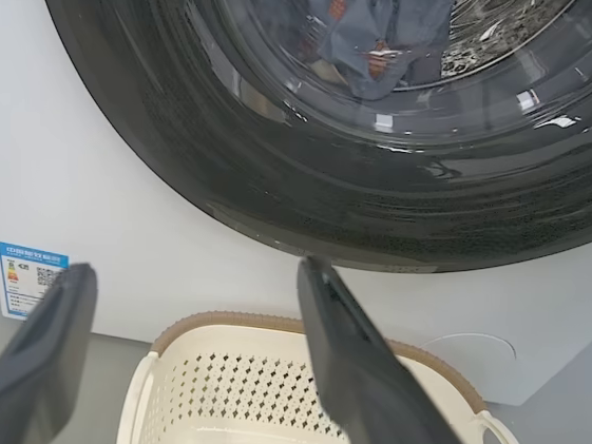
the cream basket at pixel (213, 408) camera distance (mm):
496
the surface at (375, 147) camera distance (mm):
375
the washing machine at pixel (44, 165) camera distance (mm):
372
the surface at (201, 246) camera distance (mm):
434
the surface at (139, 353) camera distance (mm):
528
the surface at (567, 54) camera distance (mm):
372
